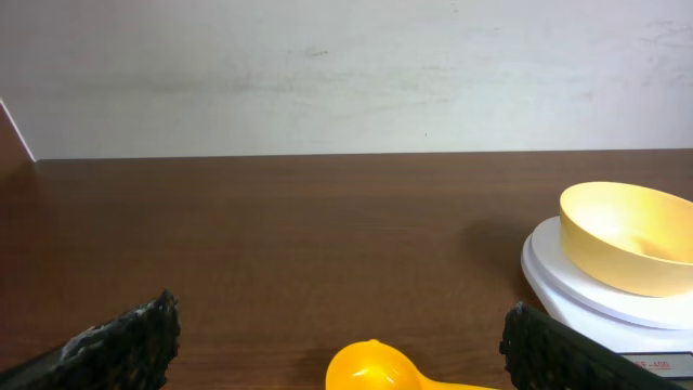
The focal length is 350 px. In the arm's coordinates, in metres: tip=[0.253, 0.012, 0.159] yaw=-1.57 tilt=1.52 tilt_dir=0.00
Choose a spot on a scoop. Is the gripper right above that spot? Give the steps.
Scoop: at (369, 366)
Going straight down, the gripper lands: below the image
Gap right in the image ≈ 0.012 m
Gap up in the image ≈ 0.089 m
Image right, in the arm's axes = (cos(yaw), sin(yaw)) = (cos(-1.57), sin(-1.57)) = (0.001, -1.000)
Image up, in the arm's axes = (-sin(yaw), cos(yaw)) = (1.000, 0.001)
Move = gap right × image right + gap up × image up = 0.012 × (0.001, -1.000) + 0.089 × (1.000, 0.001) = (0.089, -0.012) m
Target = tip + move = (0.253, 0.012) + (0.089, -0.012) = (0.342, 0.000) m
Distance to move = √(0.089² + (-0.012)²) = 0.090 m
Lined up (within 0.02 m)? 0.090 ≥ 0.02, so no
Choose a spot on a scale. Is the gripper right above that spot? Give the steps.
Scale: at (641, 325)
Going straight down, the gripper lands: below the image
Gap right in the image ≈ 0.223 m
Gap up in the image ≈ 0.120 m
Image right, in the arm's axes = (cos(yaw), sin(yaw)) = (cos(-1.57), sin(-1.57)) = (0.001, -1.000)
Image up, in the arm's axes = (-sin(yaw), cos(yaw)) = (1.000, 0.001)
Move = gap right × image right + gap up × image up = 0.223 × (0.001, -1.000) + 0.120 × (1.000, 0.001) = (0.120, -0.223) m
Target = tip + move = (0.253, 0.012) + (0.120, -0.223) = (0.373, -0.211) m
Distance to move = √(0.120² + (-0.223)²) = 0.253 m
Lined up (within 0.02 m)? 0.253 ≥ 0.02, so no
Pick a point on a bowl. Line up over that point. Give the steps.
Bowl: at (626, 222)
Going straight down, the gripper lands: below the image
Gap right in the image ≈ 0.268 m
Gap up in the image ≈ 0.217 m
Image right, in the arm's axes = (cos(yaw), sin(yaw)) = (cos(-1.57), sin(-1.57)) = (0.001, -1.000)
Image up, in the arm's axes = (-sin(yaw), cos(yaw)) = (1.000, 0.001)
Move = gap right × image right + gap up × image up = 0.268 × (0.001, -1.000) + 0.217 × (1.000, 0.001) = (0.217, -0.268) m
Target = tip + move = (0.253, 0.012) + (0.217, -0.268) = (0.470, -0.256) m
Distance to move = √(0.217² + (-0.268)²) = 0.345 m
Lined up already (within 0.02 m)? 0.345 ≥ 0.02, so no
